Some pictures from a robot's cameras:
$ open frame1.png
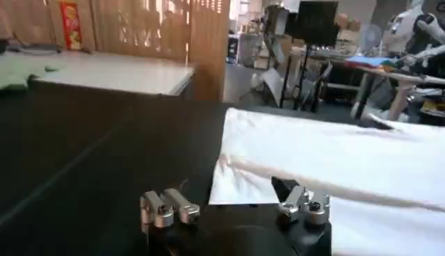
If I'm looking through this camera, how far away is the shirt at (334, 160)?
That's 0.362 metres.
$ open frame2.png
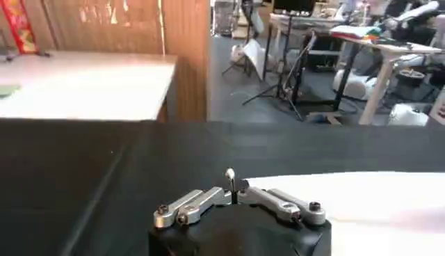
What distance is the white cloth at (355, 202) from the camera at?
Approximately 0.307 metres.
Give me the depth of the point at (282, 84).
The point at (282, 84) sits about 2.749 metres away.
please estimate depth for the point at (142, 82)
Its depth is about 0.726 metres.
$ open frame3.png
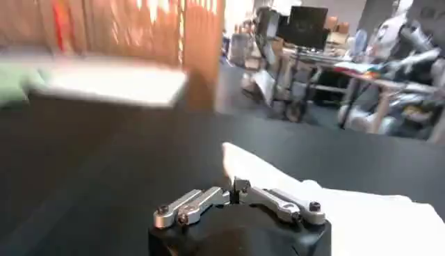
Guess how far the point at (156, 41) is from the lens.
Somewhere near 1.193 metres.
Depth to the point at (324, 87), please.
3.813 metres from the camera.
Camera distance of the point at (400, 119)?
The point at (400, 119) sits about 2.909 metres away.
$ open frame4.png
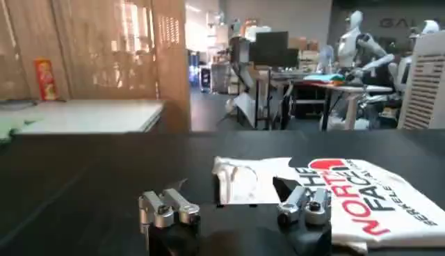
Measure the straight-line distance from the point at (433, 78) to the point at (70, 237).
About 1.760 metres apart.
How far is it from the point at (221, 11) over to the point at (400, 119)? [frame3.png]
Around 3.038 metres, point to point.
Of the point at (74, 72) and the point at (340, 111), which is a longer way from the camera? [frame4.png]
It's the point at (340, 111).
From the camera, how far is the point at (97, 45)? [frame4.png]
Depth: 1.274 metres.
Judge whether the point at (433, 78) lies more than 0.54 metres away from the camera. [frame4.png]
Yes
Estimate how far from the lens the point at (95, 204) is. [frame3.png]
I'd estimate 0.285 metres.
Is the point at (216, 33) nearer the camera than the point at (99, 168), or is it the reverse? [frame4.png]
Looks like the point at (99, 168).
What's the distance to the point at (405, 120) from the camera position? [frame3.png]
The point at (405, 120) sits about 2.889 metres away.
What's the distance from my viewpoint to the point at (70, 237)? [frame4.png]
Depth: 0.296 metres.
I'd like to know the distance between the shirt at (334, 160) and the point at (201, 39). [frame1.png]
I get 0.915 metres.
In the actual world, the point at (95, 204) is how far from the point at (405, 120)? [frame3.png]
Approximately 3.611 metres.
